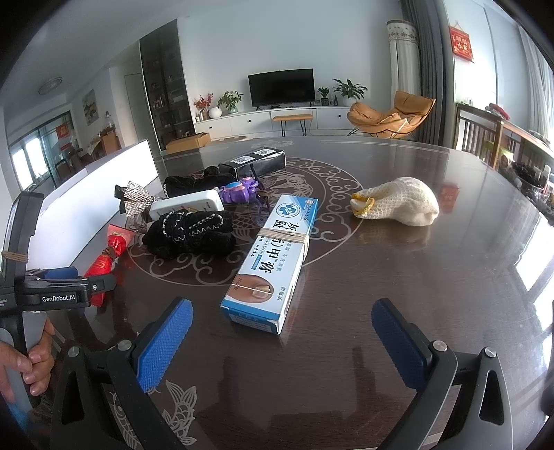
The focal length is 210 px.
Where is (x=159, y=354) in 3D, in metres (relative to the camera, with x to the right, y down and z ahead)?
(-0.049, 0.047, 0.067)

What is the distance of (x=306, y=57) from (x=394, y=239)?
10.336 ft

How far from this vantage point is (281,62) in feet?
7.312

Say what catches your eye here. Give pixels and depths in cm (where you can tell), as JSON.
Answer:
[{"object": "purple toy", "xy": [239, 190], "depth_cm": 27.4}, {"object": "packet", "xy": [104, 258]}, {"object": "cream knitted pouch", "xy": [398, 203], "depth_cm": 20.9}, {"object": "black carton", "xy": [270, 164], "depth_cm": 37.6}, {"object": "blue-and-white ointment box", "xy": [274, 260], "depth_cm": 16.2}]

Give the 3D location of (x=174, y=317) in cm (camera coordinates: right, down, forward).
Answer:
(-4.9, 3.7, 8.6)

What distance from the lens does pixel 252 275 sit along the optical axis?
0.153 meters

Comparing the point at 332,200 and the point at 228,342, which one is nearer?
the point at 228,342

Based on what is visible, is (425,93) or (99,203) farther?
(425,93)

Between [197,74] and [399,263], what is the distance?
3673 millimetres

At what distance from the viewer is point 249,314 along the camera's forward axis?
0.439 ft

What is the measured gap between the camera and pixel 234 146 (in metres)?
0.604

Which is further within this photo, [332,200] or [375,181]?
[375,181]

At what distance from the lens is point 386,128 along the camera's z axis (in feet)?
5.176

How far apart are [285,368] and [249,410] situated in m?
0.039

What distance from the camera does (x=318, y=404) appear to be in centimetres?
10.2

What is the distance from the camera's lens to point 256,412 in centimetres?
10.1

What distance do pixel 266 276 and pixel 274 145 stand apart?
488 mm

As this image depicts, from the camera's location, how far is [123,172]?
1.065 feet
